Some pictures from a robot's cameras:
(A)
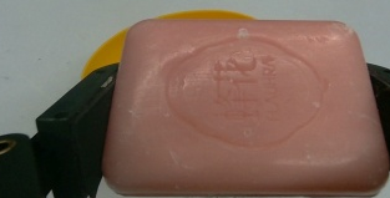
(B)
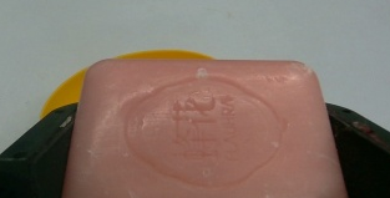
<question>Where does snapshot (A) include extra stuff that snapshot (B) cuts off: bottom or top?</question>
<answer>bottom</answer>
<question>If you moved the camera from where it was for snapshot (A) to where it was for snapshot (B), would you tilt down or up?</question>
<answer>up</answer>
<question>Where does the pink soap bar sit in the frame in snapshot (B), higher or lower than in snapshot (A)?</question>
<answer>lower</answer>
